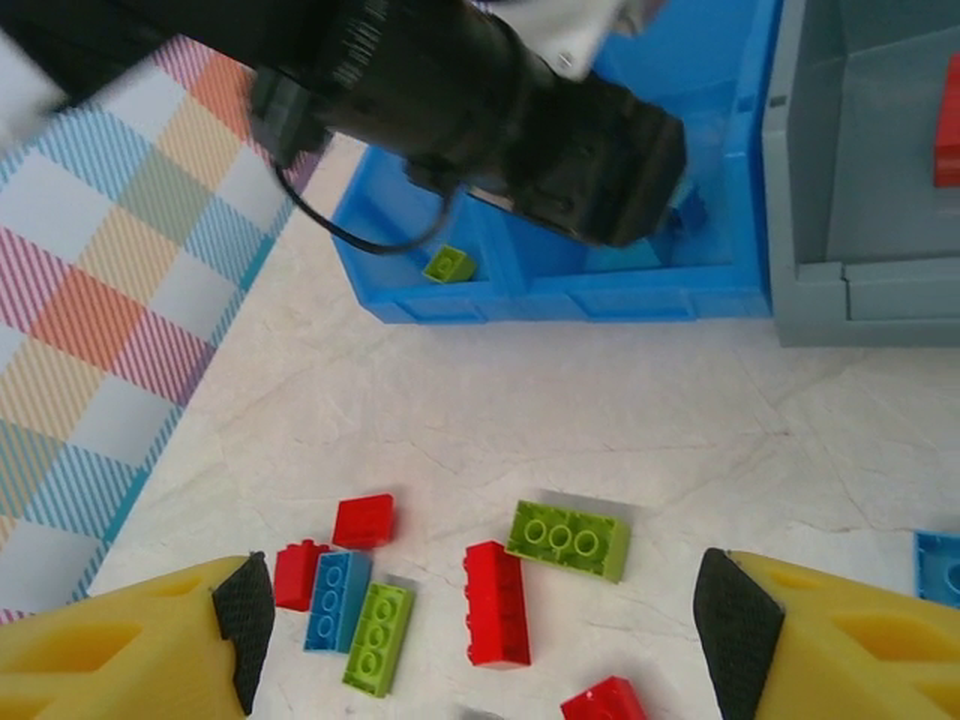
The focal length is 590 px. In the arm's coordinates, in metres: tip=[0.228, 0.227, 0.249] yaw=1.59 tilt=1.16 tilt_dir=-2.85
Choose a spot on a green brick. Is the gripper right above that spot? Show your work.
Green brick: at (447, 264)
Going straight down, the gripper lands at: (771, 710)
Offset right in the picture ≈ -0.159 m
Offset up in the picture ≈ 0.329 m
Picture right, in the arm's axes = (cos(yaw), sin(yaw)) = (cos(1.59), sin(1.59)) = (-0.019, 1.000)
Picture up, in the arm's axes = (-sin(yaw), cos(yaw)) = (-1.000, -0.019)
Move = offset right × picture right + offset up × picture up = -0.159 × (-0.019, 1.000) + 0.329 × (-1.000, -0.019) = (-0.326, -0.165) m
Goal = tip + move = (0.228, 0.227) + (-0.326, -0.165) = (-0.098, 0.062) m
Distance to move = √((-0.326)² + (-0.165)²) = 0.365 m
Lined up (within 0.02 m)? 0.365 ≥ 0.02, so no
